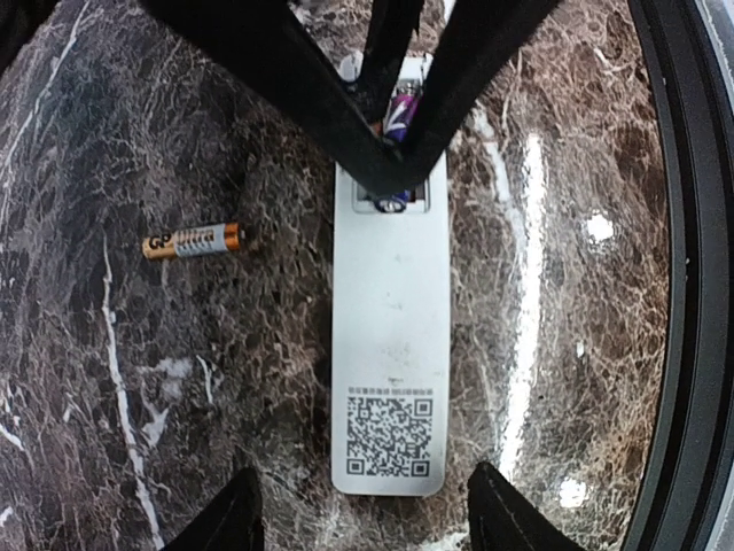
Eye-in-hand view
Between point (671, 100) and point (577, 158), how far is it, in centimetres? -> Approx. 7.3 cm.
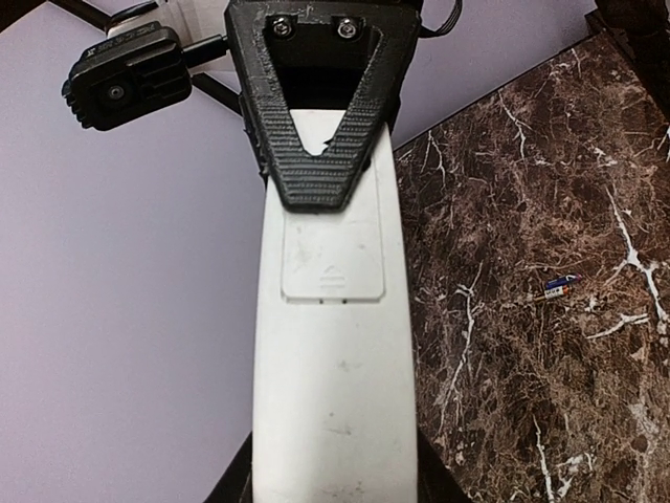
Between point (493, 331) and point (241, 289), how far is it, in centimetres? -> Approx. 47.9 cm.
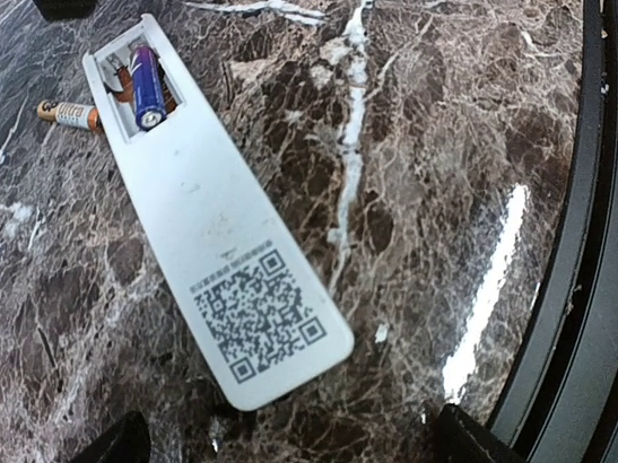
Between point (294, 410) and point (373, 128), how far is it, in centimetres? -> Approx. 9.3 cm.
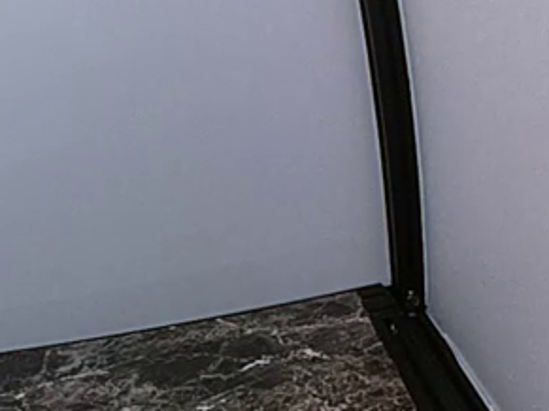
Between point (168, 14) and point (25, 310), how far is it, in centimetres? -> Approx. 34.4 cm.
